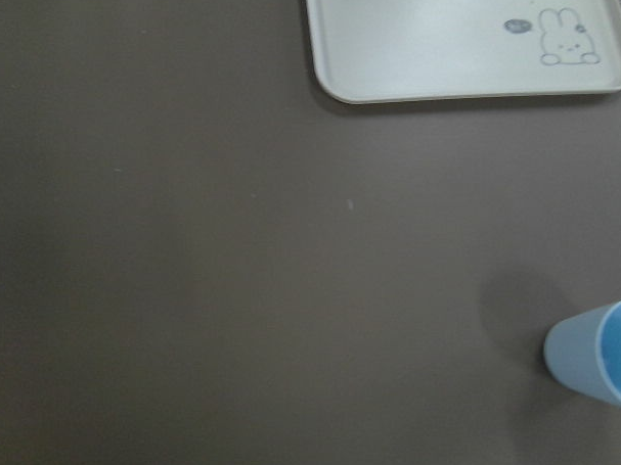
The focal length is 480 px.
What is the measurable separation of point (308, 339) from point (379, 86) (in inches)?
9.03

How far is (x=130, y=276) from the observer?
36.3 centimetres

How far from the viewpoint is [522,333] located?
379mm

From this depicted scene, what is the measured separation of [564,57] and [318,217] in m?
0.289

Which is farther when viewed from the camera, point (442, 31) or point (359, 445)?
point (442, 31)

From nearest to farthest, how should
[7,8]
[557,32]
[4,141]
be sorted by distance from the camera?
1. [4,141]
2. [7,8]
3. [557,32]

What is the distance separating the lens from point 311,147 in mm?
404

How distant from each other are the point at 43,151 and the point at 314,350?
0.265 meters

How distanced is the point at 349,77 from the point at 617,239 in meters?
0.274

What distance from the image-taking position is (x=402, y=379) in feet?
1.188

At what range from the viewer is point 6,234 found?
0.362m

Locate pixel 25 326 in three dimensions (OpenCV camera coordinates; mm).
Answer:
(-207, 68, 347)

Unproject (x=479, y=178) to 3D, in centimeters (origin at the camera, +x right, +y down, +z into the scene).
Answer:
(14.7, -4.7, 41.2)

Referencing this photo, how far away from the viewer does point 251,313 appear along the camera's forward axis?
365mm

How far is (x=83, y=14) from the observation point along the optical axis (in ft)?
1.364

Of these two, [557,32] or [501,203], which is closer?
[501,203]

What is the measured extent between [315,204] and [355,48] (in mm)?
154

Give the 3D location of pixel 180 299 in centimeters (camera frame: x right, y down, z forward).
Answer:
(-9.8, 5.1, 36.2)

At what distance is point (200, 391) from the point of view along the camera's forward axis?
13.65 inches

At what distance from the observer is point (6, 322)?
1.136ft

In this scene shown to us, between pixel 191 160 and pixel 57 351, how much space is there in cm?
17.4

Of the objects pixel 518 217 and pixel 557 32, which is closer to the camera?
pixel 518 217

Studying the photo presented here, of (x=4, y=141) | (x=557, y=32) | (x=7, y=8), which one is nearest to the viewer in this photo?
(x=4, y=141)
